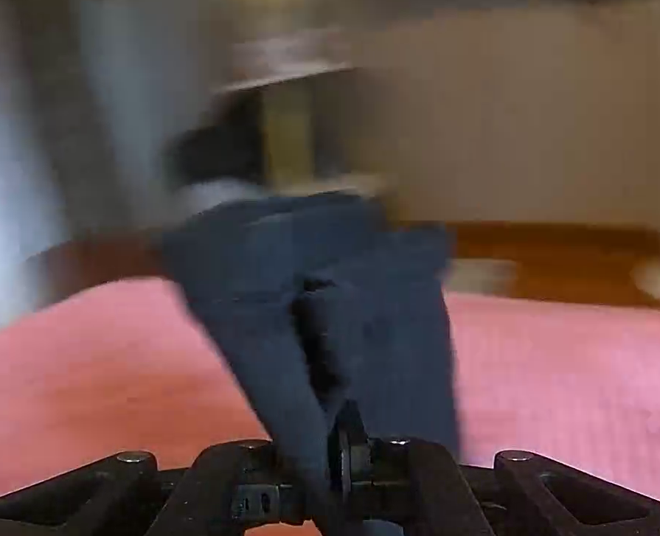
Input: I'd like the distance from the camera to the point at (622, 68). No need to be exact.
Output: The depth is 150 centimetres.
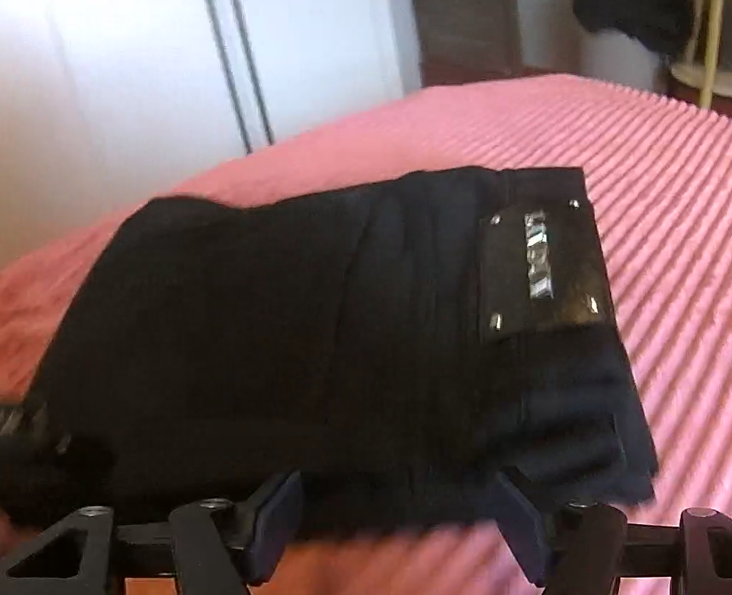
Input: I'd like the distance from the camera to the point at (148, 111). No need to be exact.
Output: The depth is 131 centimetres.
